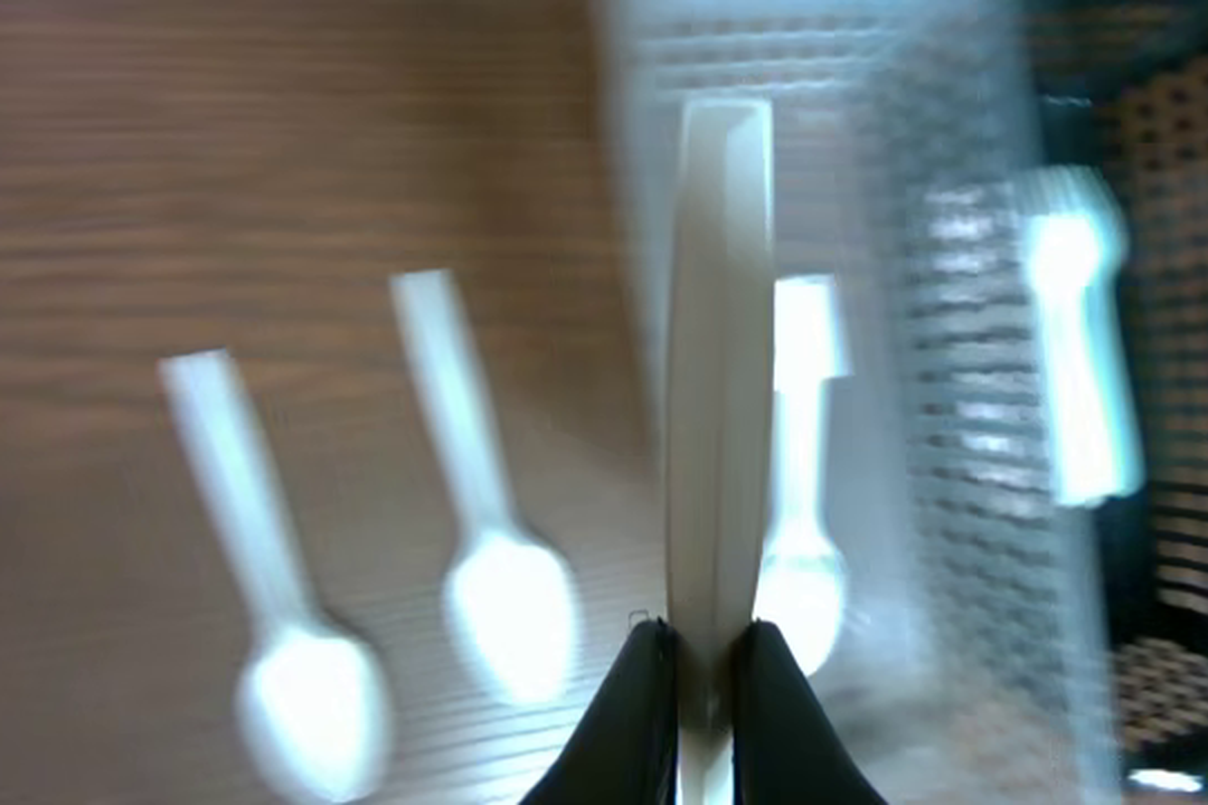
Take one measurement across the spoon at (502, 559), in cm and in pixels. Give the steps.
True span: about 15.7 cm
Edges: (462, 312), (526, 702)
Span in pixels = sqrt((526 - 462)^2 + (702 - 312)^2) = 395 px
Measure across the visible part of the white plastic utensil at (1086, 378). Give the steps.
True span: about 15.8 cm
Edges: (1067, 167), (1098, 499)
Span in pixels = sqrt((1098 - 1067)^2 + (499 - 167)^2) = 333 px
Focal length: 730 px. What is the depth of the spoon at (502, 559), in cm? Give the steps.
Depth = focal length * true span / span in pixels = 730 * 15.7 / 395 = 29.0 cm
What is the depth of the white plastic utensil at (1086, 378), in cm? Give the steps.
Depth = focal length * true span / span in pixels = 730 * 15.8 / 333 = 34.6 cm
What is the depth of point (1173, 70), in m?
0.29
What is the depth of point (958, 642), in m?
0.31
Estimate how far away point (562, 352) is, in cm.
29.2
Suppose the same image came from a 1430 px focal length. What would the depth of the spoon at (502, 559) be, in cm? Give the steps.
Depth = focal length * true span / span in pixels = 1430 * 15.7 / 395 = 56.8 cm
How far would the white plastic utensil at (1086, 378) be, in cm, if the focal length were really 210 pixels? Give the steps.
Depth = focal length * true span / span in pixels = 210 * 15.8 / 333 = 10.0 cm
